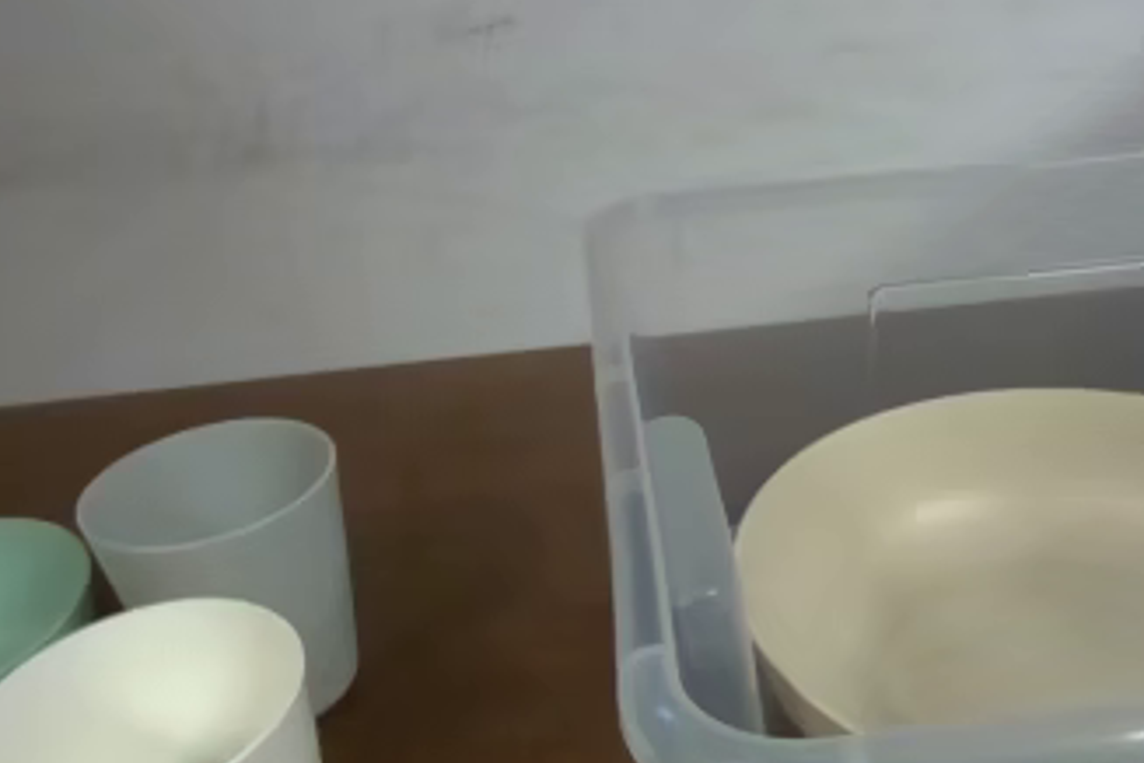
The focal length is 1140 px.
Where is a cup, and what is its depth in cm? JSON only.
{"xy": [208, 505], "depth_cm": 37.2}
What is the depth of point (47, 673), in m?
0.27
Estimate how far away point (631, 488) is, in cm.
21.7
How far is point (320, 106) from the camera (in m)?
0.55
